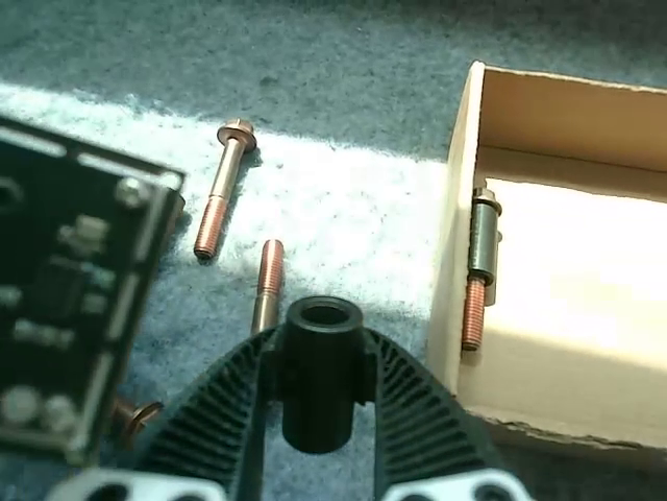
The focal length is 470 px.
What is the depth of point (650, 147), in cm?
22.9
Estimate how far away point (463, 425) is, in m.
0.09
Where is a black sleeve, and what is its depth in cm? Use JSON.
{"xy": [321, 386], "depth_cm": 11.1}
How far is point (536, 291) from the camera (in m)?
0.21
